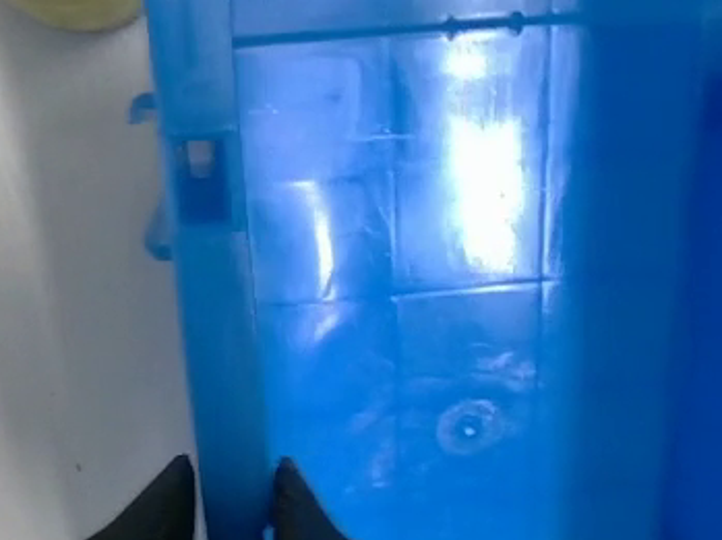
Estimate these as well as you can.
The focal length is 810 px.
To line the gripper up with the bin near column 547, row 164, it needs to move 78mm to the right.
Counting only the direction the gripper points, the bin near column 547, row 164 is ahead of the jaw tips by 95mm.
